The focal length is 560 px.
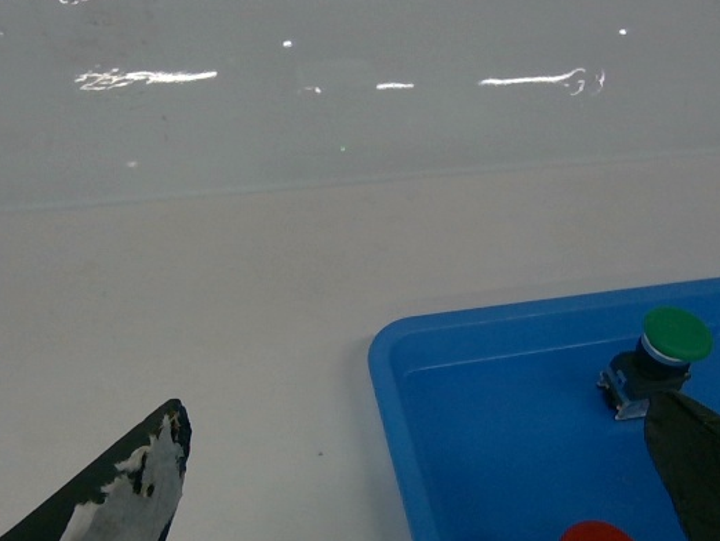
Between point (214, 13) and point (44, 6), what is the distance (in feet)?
0.422

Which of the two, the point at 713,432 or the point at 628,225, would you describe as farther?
the point at 628,225

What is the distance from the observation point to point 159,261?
0.457 metres

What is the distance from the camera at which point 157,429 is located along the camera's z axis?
8.8 cm

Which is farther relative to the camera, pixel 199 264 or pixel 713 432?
pixel 199 264

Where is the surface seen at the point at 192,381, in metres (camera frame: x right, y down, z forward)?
(-0.111, 0.074, 0.370)

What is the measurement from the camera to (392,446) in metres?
0.303

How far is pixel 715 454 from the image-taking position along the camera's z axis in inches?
3.20

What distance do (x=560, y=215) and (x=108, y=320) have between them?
1.312ft

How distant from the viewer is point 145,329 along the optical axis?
0.403 m

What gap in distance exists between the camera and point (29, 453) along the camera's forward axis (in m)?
0.330

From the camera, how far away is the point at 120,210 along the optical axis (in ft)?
1.658

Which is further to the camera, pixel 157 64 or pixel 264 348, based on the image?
pixel 157 64

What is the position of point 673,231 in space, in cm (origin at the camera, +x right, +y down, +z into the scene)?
(29.4, -3.7, 51.4)

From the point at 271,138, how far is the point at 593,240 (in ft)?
1.021

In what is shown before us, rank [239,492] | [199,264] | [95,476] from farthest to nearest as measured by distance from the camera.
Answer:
[199,264], [239,492], [95,476]

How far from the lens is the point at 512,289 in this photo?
445mm

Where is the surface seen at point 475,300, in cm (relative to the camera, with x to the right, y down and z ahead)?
(9.0, 2.4, 43.4)

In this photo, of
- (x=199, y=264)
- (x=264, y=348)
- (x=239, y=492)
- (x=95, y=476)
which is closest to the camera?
(x=95, y=476)

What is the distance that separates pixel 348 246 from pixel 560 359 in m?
0.195

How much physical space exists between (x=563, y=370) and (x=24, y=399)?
1.172 feet

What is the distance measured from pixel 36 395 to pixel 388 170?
0.361 metres

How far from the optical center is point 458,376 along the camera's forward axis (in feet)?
1.234
